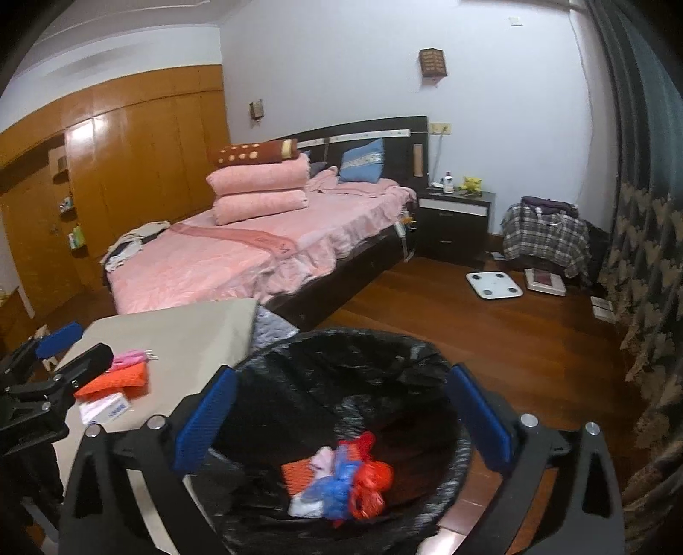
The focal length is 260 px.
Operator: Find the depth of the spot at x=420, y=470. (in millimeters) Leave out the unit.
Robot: 238
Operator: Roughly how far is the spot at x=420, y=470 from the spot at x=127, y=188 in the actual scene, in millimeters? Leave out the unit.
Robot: 3578
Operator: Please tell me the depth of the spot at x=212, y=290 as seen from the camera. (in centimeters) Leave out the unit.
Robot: 80.4
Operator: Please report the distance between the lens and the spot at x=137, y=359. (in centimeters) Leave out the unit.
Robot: 35.4
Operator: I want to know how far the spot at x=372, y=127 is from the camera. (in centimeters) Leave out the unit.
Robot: 186.1
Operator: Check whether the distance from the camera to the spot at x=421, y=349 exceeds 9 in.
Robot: Yes.
